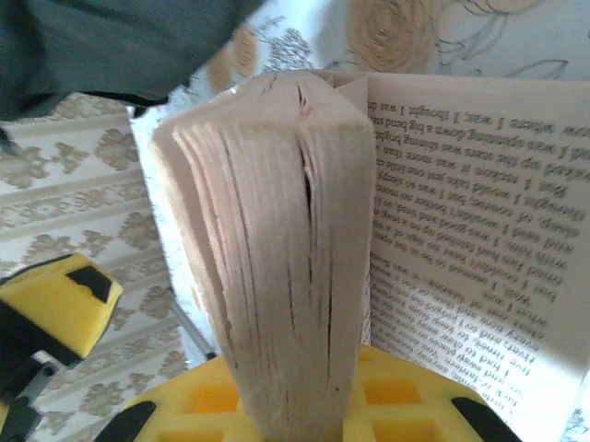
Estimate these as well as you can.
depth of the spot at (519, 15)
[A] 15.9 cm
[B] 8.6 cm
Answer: [B] 8.6 cm
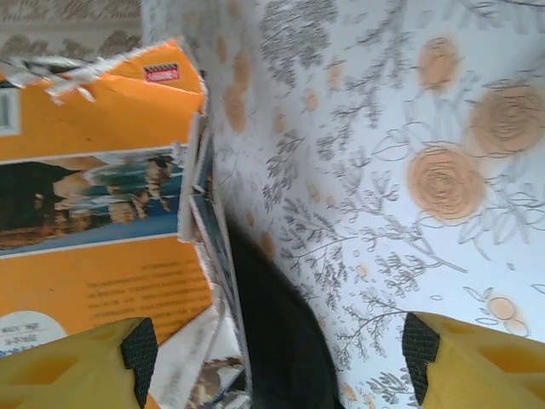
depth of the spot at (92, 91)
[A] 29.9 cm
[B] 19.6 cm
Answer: [B] 19.6 cm
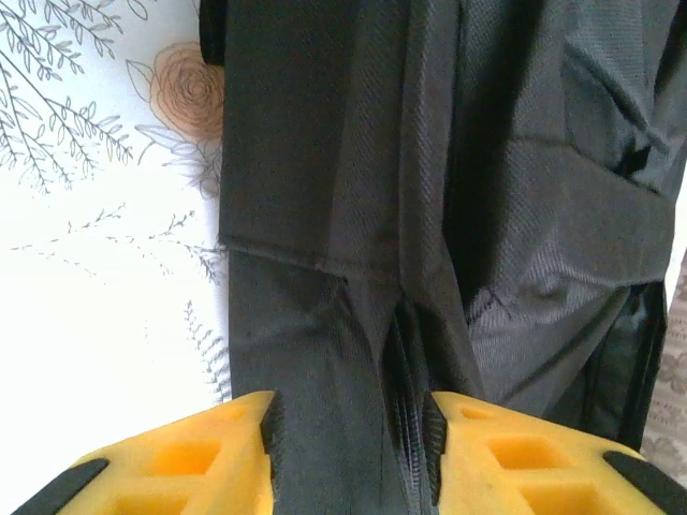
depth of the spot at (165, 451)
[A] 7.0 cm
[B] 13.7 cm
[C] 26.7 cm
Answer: [A] 7.0 cm
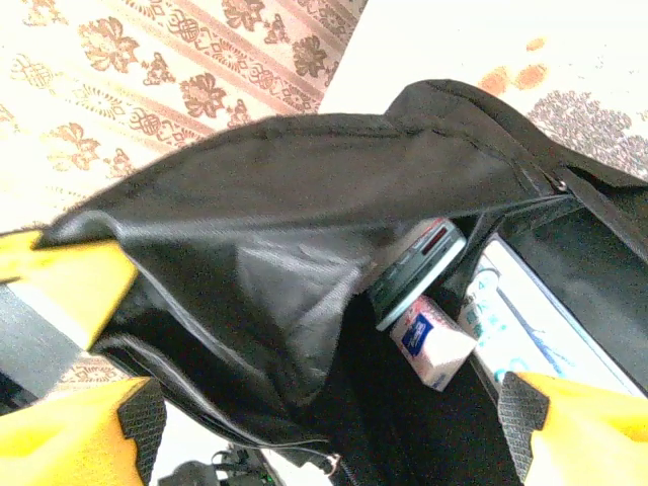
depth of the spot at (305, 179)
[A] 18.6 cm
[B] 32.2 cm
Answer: [A] 18.6 cm
